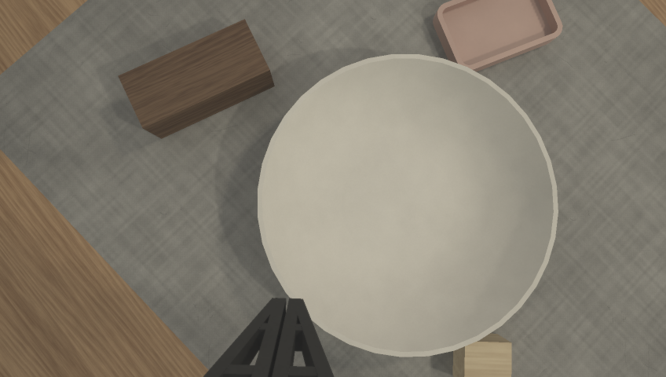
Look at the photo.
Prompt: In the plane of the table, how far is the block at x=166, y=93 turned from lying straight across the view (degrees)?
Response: 26

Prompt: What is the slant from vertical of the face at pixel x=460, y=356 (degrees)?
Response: 0

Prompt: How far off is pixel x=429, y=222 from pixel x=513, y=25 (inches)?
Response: 6.2

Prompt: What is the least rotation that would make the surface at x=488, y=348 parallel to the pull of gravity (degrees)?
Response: 90

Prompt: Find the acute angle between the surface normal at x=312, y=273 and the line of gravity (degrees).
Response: 43

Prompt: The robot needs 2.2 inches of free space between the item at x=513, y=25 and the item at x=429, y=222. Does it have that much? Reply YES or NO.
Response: NO

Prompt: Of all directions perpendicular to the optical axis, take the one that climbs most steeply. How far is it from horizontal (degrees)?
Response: 5

